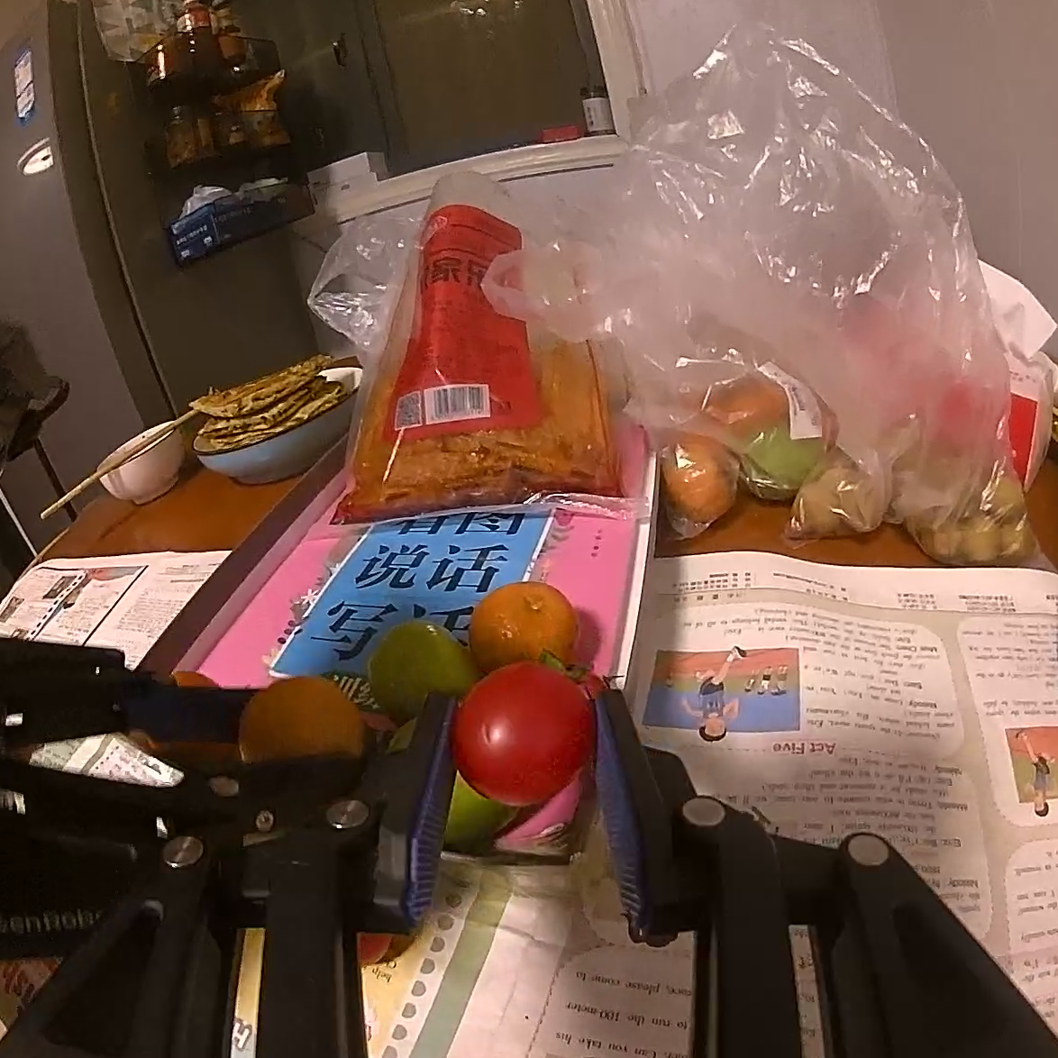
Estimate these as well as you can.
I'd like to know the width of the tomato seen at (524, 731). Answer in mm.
30 millimeters
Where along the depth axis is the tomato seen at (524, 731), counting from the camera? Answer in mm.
105 millimeters
